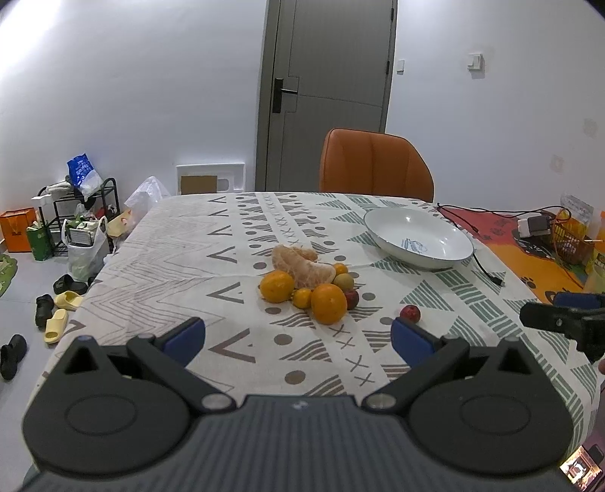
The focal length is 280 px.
> How far from the spot at x=334, y=122 is the spot at x=422, y=126 (m)? Format: JSON
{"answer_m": 0.6}
> How far from the spot at x=76, y=241 is the spot at x=526, y=316 (m)? Format: JSON
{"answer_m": 2.0}
> How far from the spot at x=278, y=349 is the spot at x=466, y=195 (m)? Format: JSON
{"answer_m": 1.3}
> What's the camera depth reading for the spot at x=186, y=156 (m)? Format: JSON
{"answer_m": 1.7}
> How far from the camera would you say the spot at x=76, y=241 is (m)? Format: JSON
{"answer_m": 1.3}
> Guess how far the spot at x=278, y=349 is from the lens. Use m. Format: JSON
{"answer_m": 0.3}
> depth from camera for the spot at x=466, y=195
Use m. Format: JSON
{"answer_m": 1.2}
